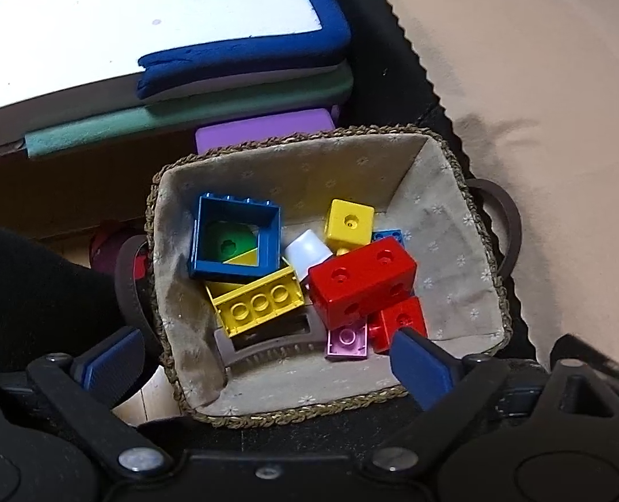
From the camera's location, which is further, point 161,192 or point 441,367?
point 161,192

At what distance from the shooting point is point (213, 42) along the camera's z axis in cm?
37.0

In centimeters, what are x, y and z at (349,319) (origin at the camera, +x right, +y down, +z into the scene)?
(3.0, 5.0, 31.0)

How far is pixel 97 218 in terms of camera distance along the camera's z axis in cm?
58.3

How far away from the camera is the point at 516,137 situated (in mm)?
286

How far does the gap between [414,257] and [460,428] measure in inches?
11.95

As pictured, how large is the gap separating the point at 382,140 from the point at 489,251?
0.382 feet

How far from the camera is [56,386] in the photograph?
0.249 ft

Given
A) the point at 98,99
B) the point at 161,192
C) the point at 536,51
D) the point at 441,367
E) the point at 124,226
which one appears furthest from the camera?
the point at 124,226

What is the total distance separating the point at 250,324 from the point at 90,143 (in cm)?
25.6

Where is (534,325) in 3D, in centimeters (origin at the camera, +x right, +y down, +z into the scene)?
(16.2, 5.4, 27.6)

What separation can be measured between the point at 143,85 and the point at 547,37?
38.9 cm

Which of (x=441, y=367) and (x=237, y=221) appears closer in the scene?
(x=441, y=367)

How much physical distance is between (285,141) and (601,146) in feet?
0.832

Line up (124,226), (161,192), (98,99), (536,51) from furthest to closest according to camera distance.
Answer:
1. (124,226)
2. (98,99)
3. (536,51)
4. (161,192)

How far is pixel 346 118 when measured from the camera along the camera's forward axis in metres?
0.483

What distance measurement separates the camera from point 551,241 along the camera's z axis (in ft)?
0.877

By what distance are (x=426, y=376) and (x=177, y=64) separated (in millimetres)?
354

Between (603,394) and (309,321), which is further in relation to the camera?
(309,321)

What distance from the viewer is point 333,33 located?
0.395m

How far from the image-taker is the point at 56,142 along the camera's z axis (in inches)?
14.65

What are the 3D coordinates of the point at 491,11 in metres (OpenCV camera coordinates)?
(0.177, -0.221, 0.334)

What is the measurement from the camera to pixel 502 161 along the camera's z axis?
0.291 metres
